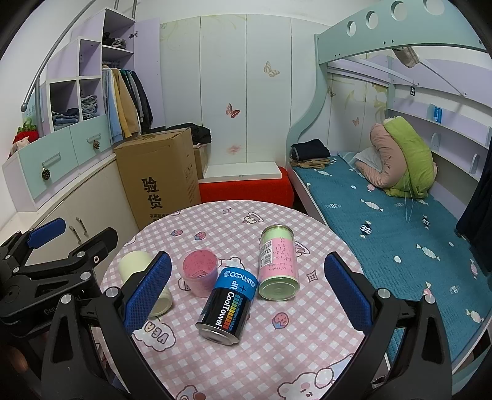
How wide is the pink-and-green can located at (278,265) where the fingers would close on it? Tell me briefly. The pink-and-green can located at (278,265) is roughly 2.5 inches across.
Of the black-and-blue can located at (227,305) and the pink-and-green can located at (278,265), which has the smaller depth? Use a full sentence. Of the black-and-blue can located at (227,305) and the pink-and-green can located at (278,265), the one in front from the camera's view is the black-and-blue can.
